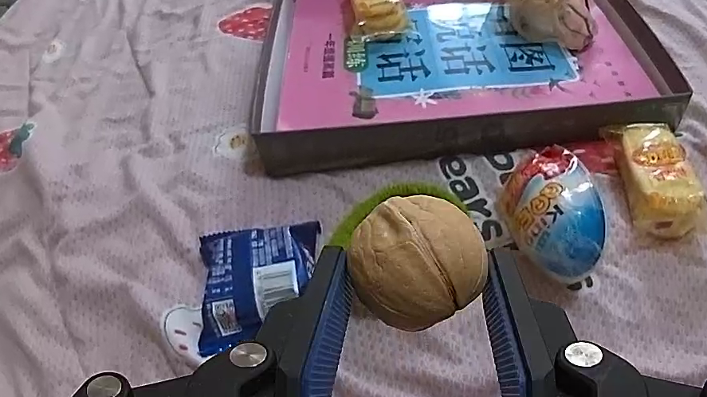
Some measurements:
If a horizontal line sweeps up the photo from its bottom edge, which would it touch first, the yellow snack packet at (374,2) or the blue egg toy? The blue egg toy.
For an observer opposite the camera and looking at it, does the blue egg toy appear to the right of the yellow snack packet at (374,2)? No.
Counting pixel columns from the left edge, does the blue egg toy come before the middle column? No.
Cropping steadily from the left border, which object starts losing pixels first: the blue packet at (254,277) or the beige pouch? The blue packet.
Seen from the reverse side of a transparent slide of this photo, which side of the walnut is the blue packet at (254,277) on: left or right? Right.
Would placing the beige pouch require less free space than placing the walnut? No.
